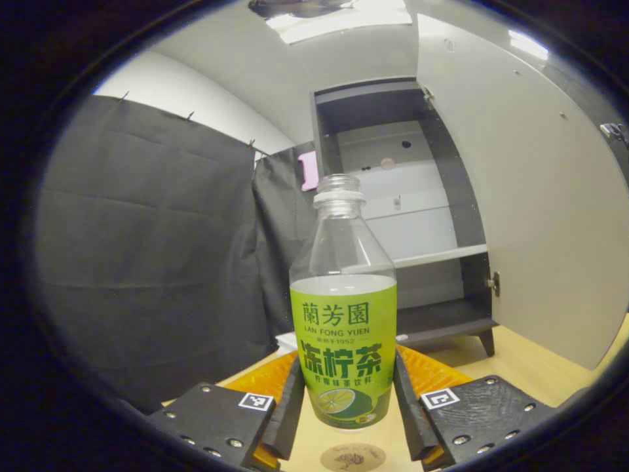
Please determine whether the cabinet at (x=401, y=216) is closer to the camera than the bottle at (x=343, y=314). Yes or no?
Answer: no
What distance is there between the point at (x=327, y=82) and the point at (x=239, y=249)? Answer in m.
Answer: The distance is about 2.311 m.
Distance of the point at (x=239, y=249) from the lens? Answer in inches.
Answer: 46.0 in or so.
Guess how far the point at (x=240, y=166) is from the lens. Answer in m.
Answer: The camera is 1.370 m from the point at (x=240, y=166).
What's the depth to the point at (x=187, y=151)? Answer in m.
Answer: 0.975 m.
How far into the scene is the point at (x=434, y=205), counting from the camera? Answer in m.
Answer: Depth: 0.673 m.
